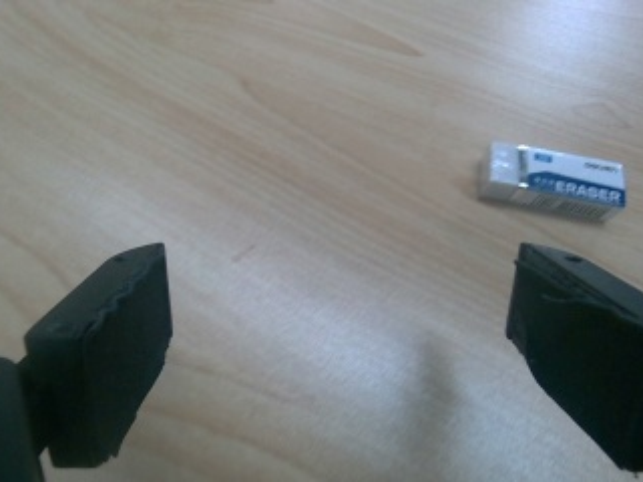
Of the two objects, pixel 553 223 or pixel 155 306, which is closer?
pixel 155 306

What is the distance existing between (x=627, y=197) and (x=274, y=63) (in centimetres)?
14.0

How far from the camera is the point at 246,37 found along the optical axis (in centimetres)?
18.5

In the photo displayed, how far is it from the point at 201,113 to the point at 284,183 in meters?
0.046

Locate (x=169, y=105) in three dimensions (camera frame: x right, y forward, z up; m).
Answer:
(-0.059, 0.166, 0.053)

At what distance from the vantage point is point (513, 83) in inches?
7.03

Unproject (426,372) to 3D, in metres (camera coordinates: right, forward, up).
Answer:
(0.030, 0.126, -0.037)

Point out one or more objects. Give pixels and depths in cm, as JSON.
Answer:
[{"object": "white eraser", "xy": [551, 181], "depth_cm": 14.3}]

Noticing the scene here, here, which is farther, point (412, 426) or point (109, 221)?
point (109, 221)

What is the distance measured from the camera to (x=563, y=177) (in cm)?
14.4

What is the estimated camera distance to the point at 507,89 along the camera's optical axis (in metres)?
0.177

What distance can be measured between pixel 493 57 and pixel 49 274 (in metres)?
0.187

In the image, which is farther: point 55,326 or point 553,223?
point 553,223

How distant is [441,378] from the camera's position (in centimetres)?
12.5

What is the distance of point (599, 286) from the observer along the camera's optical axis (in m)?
0.075

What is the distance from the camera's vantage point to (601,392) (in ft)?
0.238

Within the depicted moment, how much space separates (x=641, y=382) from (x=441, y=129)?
0.119 meters

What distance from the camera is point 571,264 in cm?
8.4
